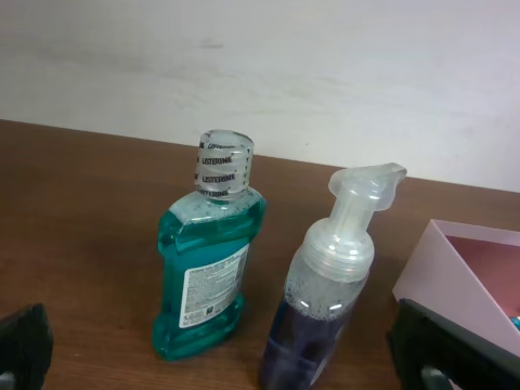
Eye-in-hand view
the teal mouthwash bottle forward distance from tips along the approach axis: 10.5 cm
the teal mouthwash bottle lateral offset from the gripper axis: 0.8 cm to the left
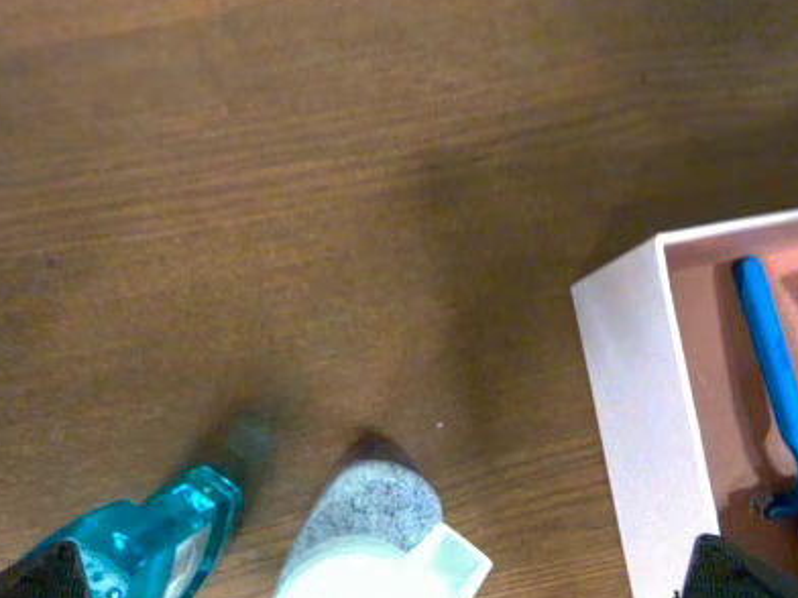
the blue Listerine mouthwash bottle forward distance from tips along the approach axis: 6.9 cm
the blue Listerine mouthwash bottle lateral offset from the gripper axis: 6.6 cm to the left
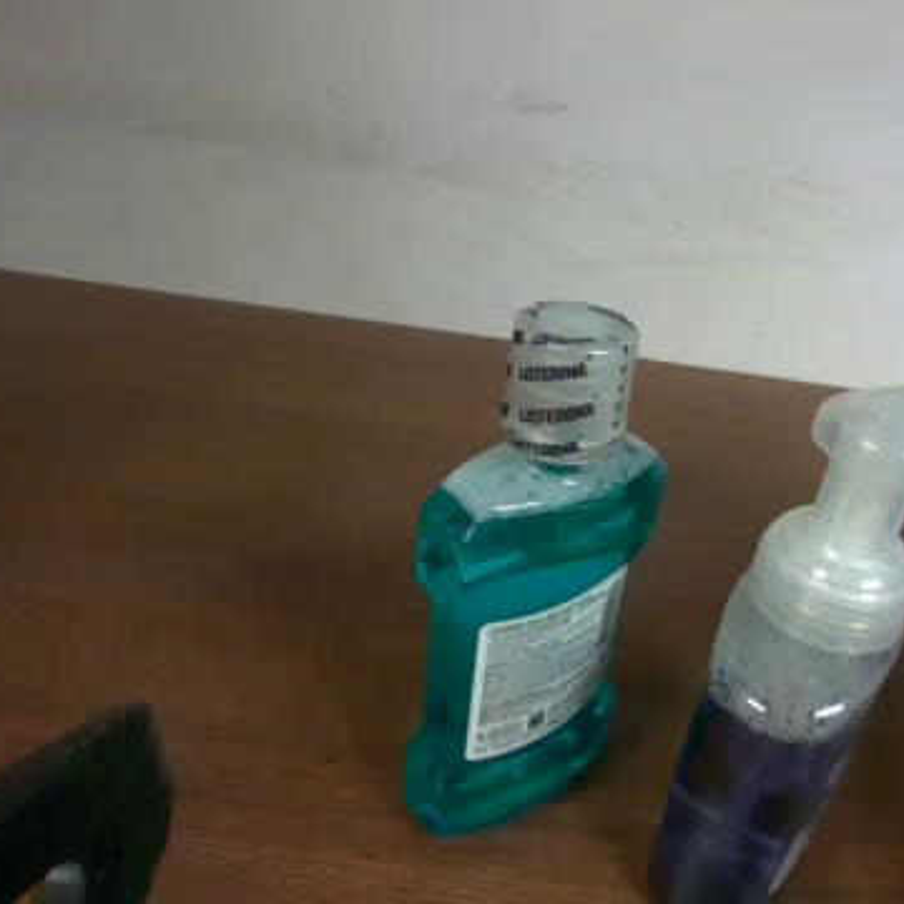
the teal mouthwash bottle forward distance from tips along the approach axis: 10.5 cm
the teal mouthwash bottle lateral offset from the gripper axis: 0.8 cm to the left
